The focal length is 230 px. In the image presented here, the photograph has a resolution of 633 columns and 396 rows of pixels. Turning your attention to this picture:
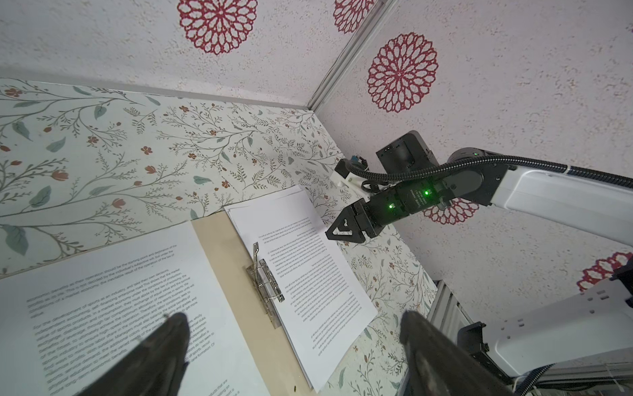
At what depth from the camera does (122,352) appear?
233 millimetres

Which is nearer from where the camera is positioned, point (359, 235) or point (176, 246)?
point (176, 246)

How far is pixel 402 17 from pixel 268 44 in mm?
415

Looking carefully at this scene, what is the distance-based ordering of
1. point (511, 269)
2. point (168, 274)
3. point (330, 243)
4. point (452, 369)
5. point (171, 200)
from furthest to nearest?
1. point (511, 269)
2. point (330, 243)
3. point (171, 200)
4. point (168, 274)
5. point (452, 369)

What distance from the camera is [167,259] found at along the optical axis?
1.001ft

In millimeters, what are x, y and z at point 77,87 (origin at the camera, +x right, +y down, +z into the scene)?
(-409, -178, 351)

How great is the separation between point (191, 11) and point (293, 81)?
0.38m

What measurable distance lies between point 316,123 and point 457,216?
21.11 inches

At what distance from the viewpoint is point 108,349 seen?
0.747 feet

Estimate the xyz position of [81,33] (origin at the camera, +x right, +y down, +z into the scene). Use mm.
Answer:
(-394, -260, 344)

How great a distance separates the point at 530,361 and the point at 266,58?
80.1 centimetres

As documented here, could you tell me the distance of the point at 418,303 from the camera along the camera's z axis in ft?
2.04

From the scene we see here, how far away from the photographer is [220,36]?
1.625ft

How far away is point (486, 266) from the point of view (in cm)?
69.3

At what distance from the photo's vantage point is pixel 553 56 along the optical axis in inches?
21.31

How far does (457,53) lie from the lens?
63.3 centimetres

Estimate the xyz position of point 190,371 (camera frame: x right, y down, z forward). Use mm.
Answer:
(-151, 195, 262)

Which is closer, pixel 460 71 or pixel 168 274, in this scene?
pixel 168 274

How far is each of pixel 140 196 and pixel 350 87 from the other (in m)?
0.74

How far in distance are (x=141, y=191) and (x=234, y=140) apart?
9.23 inches

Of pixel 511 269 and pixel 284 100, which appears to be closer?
pixel 511 269

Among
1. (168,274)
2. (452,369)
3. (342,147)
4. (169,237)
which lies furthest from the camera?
(342,147)

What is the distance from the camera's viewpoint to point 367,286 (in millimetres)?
533
